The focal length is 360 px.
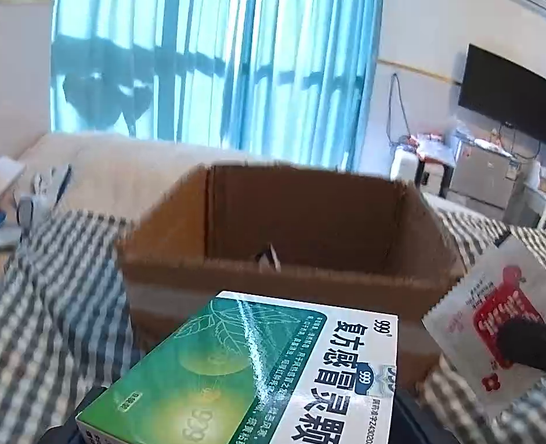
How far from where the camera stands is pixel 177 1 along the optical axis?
1427 mm

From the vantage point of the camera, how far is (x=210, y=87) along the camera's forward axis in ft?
7.01

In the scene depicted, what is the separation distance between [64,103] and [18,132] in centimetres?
28.0

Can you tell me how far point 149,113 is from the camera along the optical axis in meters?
1.44

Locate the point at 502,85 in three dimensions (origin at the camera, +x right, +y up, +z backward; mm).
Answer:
(1426, 933, -1804)

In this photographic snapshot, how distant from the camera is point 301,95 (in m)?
2.34

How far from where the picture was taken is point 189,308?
0.870ft

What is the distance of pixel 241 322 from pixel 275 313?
0.01 meters

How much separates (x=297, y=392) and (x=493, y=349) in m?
0.11

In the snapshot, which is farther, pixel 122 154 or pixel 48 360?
pixel 122 154

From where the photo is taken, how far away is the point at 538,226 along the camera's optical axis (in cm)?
168.4

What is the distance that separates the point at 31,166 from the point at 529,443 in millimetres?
973

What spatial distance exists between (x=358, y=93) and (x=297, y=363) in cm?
238.3

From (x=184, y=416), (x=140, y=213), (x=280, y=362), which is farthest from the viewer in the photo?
(x=140, y=213)

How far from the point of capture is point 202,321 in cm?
11.8

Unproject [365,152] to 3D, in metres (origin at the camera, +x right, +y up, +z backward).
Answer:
(0.602, 0.472, -2.280)

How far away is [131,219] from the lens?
54.9cm

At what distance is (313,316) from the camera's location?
0.404ft

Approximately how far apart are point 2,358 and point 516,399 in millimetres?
368

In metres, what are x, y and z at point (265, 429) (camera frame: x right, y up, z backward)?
(-0.001, -0.048, -0.073)

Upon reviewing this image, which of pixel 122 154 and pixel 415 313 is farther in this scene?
pixel 122 154

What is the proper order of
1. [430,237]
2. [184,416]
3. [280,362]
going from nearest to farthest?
[184,416], [280,362], [430,237]
